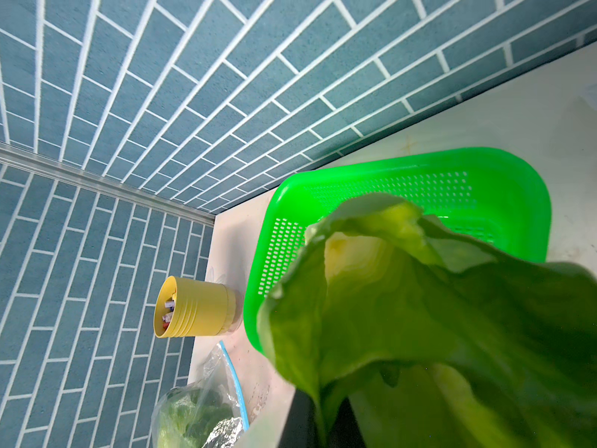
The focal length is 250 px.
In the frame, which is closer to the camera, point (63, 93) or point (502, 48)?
point (502, 48)

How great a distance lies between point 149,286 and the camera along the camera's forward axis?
75.4 cm

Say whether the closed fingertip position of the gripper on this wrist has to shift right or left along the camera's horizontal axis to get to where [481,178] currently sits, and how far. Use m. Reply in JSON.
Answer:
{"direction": "right", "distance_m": 0.176}

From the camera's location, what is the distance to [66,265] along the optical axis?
64.4cm

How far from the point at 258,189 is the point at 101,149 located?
34.9 cm

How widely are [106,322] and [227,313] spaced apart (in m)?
0.350

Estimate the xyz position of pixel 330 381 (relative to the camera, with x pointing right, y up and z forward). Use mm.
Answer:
(11, -48, 81)

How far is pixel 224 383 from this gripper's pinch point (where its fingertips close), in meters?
0.463

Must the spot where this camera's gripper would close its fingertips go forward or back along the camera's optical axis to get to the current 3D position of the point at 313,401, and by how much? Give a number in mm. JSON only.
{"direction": "back", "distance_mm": 21}

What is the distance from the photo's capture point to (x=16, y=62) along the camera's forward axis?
0.401m

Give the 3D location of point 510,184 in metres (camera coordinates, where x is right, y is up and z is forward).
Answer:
(0.194, 0.033, 0.218)

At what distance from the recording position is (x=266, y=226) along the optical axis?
456 millimetres

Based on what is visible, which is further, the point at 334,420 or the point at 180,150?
the point at 180,150

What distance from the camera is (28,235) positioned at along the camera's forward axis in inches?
24.01

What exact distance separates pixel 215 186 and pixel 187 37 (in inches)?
15.82

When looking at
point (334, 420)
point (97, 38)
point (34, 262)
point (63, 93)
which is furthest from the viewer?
point (34, 262)

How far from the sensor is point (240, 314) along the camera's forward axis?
1.964ft

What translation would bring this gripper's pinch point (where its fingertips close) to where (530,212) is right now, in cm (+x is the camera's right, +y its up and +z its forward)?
(18.1, 6.3, 9.8)

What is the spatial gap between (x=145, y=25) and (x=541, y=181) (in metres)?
0.447

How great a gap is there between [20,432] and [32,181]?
50.3 centimetres

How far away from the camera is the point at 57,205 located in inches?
25.78

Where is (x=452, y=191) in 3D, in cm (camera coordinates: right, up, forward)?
(17.9, 3.5, 28.1)

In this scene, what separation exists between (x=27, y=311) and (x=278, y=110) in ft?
2.236

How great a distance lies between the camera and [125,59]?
37.5cm

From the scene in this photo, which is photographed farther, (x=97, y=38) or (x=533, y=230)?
(x=97, y=38)

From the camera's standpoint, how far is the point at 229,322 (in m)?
0.583

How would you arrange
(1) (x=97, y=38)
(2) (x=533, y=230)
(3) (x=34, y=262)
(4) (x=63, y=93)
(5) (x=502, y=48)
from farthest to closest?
(3) (x=34, y=262) > (4) (x=63, y=93) > (1) (x=97, y=38) > (5) (x=502, y=48) > (2) (x=533, y=230)
